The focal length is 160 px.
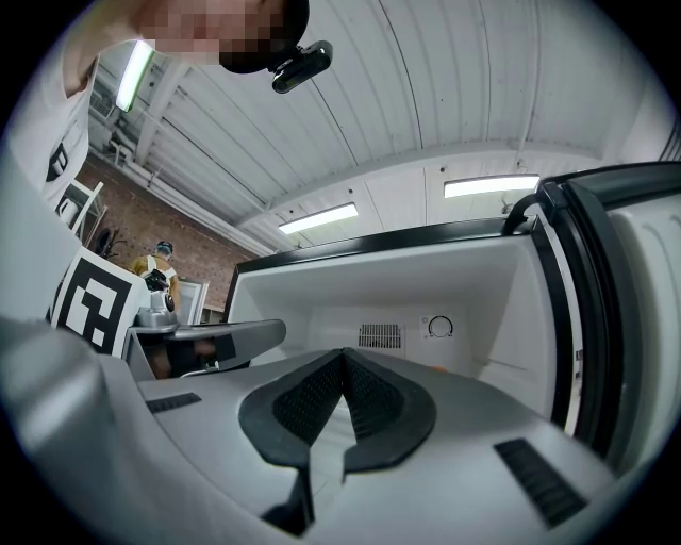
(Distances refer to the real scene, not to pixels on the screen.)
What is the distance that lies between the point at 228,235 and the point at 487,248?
3.144 m

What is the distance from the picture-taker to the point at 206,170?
1593 mm

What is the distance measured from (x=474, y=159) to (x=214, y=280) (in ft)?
12.866

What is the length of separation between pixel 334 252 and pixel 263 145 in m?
2.010

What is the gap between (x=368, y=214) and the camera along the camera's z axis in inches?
95.52

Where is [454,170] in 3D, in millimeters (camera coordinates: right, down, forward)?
(1334, -1189, 1486)

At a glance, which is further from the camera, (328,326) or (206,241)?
(206,241)

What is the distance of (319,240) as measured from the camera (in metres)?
3.246

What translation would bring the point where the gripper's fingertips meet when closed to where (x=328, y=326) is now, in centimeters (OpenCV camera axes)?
(-2.5, 7.5, 25.6)

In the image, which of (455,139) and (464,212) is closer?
(455,139)

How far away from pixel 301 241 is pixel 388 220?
5.894ft

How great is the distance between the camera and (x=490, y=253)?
0.117 metres

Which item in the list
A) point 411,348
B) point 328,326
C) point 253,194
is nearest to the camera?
point 411,348

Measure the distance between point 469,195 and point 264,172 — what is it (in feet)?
9.145

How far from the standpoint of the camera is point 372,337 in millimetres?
315

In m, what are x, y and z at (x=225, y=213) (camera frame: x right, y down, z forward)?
(-2.114, -1.049, 2.442)

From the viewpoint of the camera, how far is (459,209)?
206.4 centimetres

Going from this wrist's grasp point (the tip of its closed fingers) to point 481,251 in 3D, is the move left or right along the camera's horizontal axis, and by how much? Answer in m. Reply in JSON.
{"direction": "right", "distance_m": 0.133}

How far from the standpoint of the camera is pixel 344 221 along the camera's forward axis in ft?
8.662

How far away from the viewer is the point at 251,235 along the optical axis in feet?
9.994

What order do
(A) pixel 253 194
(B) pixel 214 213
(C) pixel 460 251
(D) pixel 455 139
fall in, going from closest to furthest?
(C) pixel 460 251
(D) pixel 455 139
(A) pixel 253 194
(B) pixel 214 213

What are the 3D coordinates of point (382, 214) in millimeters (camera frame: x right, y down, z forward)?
(634, -891, 2396)

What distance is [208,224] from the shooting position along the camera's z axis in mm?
2077

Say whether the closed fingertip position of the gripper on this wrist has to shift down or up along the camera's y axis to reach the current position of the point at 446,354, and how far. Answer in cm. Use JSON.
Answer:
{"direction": "down", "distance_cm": 10.1}

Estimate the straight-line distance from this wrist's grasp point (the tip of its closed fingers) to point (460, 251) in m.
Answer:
0.134

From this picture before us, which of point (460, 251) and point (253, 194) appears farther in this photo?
point (253, 194)

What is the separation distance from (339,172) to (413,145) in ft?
2.858
